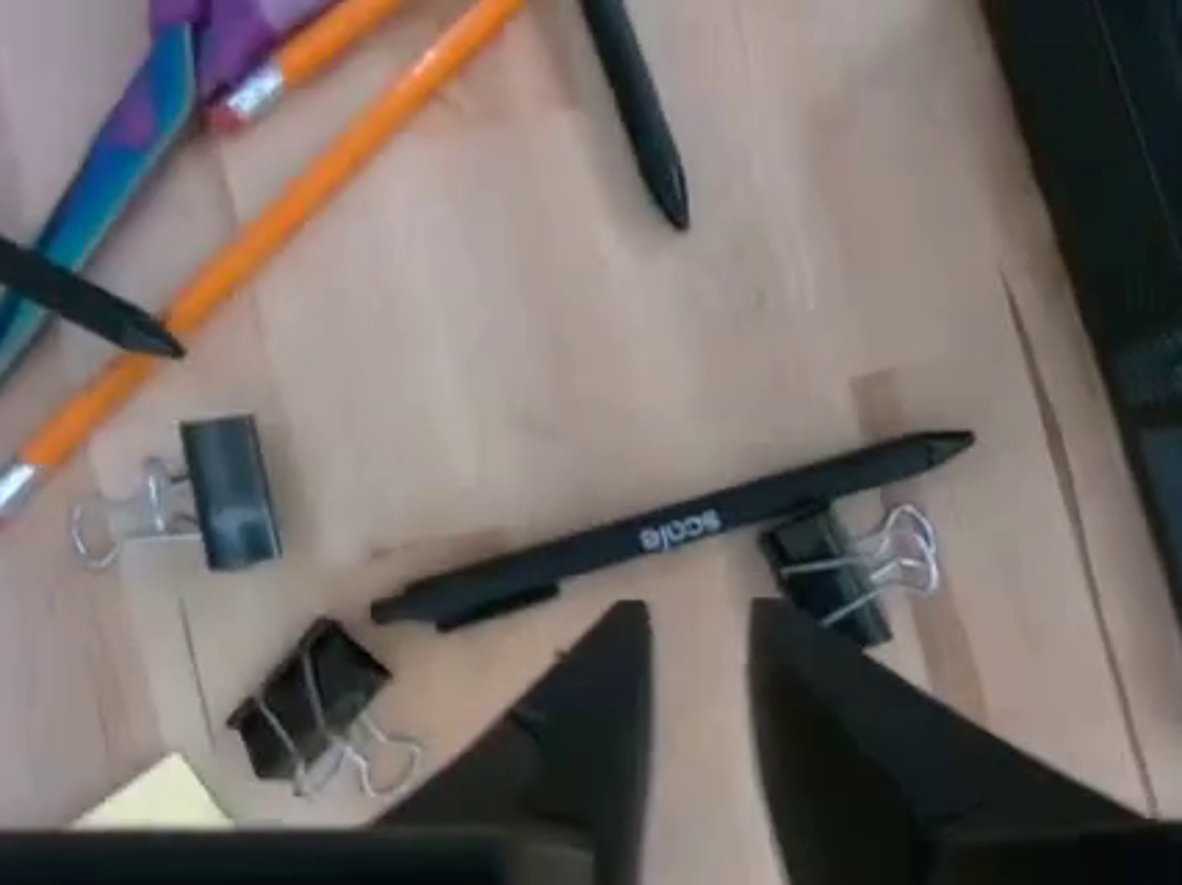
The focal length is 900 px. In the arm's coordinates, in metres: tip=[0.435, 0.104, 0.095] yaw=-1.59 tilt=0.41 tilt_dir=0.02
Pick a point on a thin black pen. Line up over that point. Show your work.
Thin black pen: pixel (679, 535)
Going straight down, the gripper lands at: (688, 598)
Offset right in the picture ≈ -0.002 m
Offset up in the picture ≈ 0.015 m
Picture right, in the arm's axes = (cos(yaw), sin(yaw)) = (cos(-1.59), sin(-1.59)) = (-0.019, -1.000)
Picture up, in the arm's axes = (-sin(yaw), cos(yaw)) = (1.000, -0.019)
Move = offset right * picture right + offset up * picture up = -0.002 * (-0.019, -1.000) + 0.015 * (1.000, -0.019) = (0.015, 0.002) m
Goal = tip + move = (0.435, 0.104) + (0.015, 0.002) = (0.450, 0.106) m
Distance to move = sqrt(0.015^2 + 0.002^2) = 0.015 m
Lined up already (within 0.02 m)? 0.015 < 0.02, so yes
